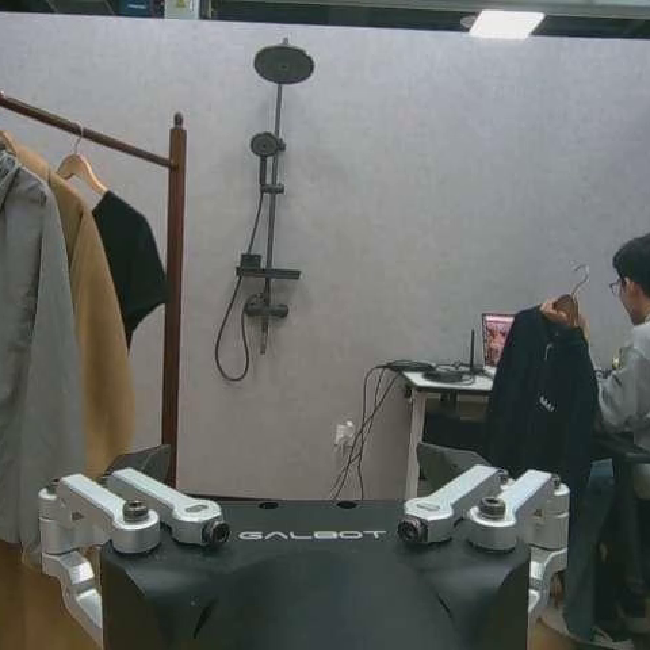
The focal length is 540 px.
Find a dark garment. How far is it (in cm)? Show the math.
Position in the image: (540, 419)
Edge pixels: (490, 397), (595, 418)
Size in the image = sqrt((595 - 490)^2 + (418 - 397)^2) = 107 px
Physical size ≈ 29.8 cm
Distance = focal length * physical size / size in the image = 540 * 29.8 / 107 = 150.4 cm
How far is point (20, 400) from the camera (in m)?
0.925
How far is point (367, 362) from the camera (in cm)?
247.4
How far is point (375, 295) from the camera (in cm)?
244.2
